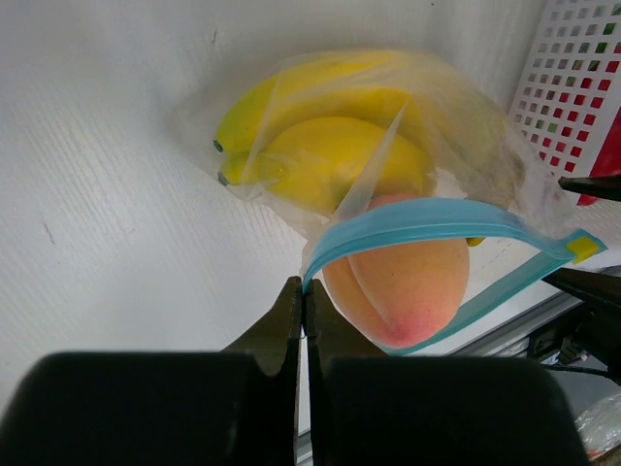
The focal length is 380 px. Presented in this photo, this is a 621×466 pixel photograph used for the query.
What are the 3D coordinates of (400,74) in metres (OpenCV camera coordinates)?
(0.053, -0.097, 0.224)

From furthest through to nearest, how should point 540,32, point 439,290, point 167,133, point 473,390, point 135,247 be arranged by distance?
point 540,32 → point 135,247 → point 167,133 → point 439,290 → point 473,390

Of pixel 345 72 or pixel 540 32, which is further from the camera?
pixel 540 32

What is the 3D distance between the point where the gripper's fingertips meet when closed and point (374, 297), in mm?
48

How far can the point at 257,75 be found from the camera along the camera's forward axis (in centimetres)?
23.5

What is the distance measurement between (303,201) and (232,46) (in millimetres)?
105

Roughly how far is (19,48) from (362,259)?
19.8 centimetres

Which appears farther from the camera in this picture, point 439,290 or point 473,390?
point 439,290

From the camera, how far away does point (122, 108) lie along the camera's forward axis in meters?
0.214

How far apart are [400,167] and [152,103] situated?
14.7cm

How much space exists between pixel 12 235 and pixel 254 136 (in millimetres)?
157

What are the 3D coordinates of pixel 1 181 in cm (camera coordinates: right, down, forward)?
(-17.2, -3.1, 20.7)

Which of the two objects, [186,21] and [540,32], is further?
[540,32]

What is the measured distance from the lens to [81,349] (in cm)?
27.1

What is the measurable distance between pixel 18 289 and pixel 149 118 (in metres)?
0.137

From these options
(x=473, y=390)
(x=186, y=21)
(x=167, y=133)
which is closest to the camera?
(x=473, y=390)

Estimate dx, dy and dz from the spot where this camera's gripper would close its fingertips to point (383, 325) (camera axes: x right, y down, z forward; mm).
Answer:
(37, 25, 37)

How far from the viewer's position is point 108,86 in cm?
20.7

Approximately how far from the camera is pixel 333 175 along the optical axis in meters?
0.190

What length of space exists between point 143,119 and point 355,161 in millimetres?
129

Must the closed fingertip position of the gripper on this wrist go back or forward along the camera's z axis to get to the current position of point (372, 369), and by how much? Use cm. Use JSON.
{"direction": "back", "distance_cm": 11.7}

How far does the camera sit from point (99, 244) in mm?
243

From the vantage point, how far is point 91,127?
21.3 centimetres

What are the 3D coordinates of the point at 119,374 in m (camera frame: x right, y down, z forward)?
(-0.016, 0.012, 0.032)

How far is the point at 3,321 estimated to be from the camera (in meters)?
0.241

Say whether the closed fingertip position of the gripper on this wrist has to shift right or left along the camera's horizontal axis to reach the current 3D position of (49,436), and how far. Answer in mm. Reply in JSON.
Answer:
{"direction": "left", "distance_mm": 18}

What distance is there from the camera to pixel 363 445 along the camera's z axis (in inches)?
1.14
